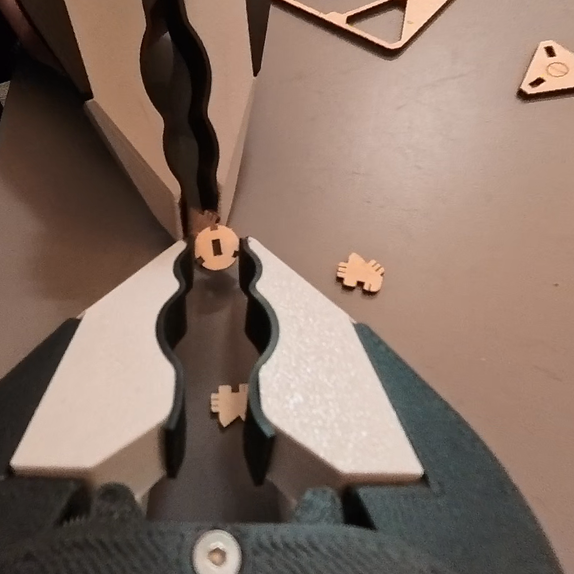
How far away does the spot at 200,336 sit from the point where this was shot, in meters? 0.158m.
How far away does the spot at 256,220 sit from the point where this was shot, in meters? 0.175m.
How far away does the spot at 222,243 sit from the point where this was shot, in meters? 0.152m.
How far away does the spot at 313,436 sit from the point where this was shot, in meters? 0.071m.
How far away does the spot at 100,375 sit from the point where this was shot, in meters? 0.075m.
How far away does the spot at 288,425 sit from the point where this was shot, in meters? 0.072m.
